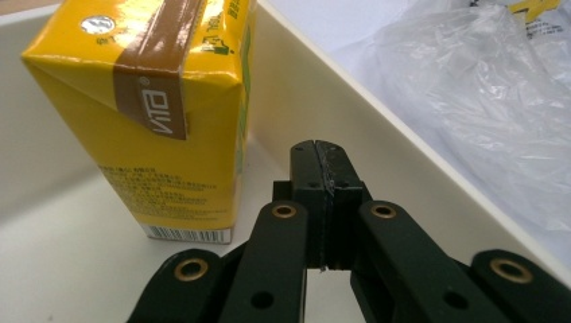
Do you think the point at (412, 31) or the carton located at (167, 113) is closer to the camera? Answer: The carton located at (167, 113)
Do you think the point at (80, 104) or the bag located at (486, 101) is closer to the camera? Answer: The point at (80, 104)
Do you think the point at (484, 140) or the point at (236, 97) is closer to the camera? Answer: The point at (236, 97)
